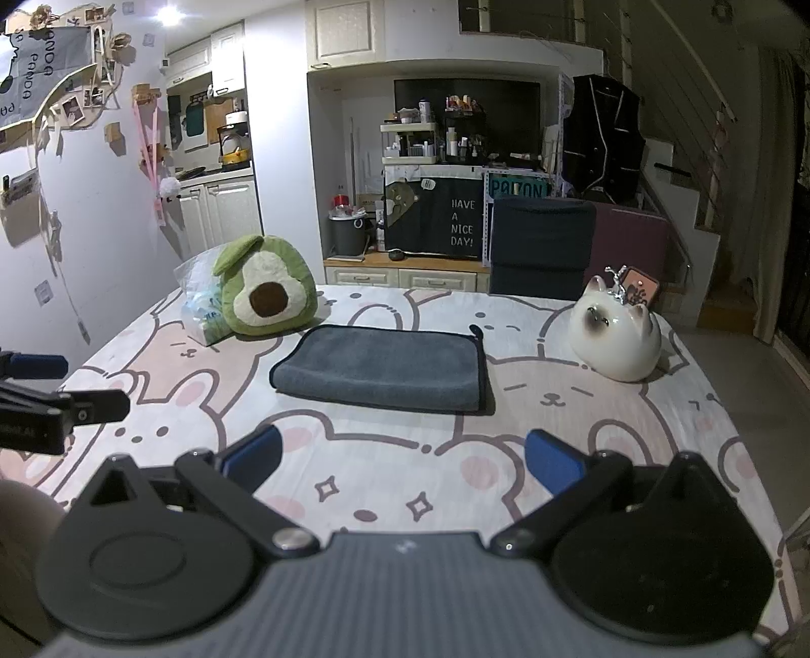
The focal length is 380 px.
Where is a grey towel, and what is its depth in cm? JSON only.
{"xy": [367, 366], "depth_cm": 54.7}
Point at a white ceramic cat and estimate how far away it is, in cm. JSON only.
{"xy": [617, 336], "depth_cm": 48.3}
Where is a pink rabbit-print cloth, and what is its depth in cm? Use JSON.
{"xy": [355, 467], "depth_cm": 40.5}
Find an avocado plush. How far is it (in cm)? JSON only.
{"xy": [268, 284], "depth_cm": 62.0}
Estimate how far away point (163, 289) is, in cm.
114.5
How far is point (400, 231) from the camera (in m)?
2.292
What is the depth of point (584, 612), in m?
0.037
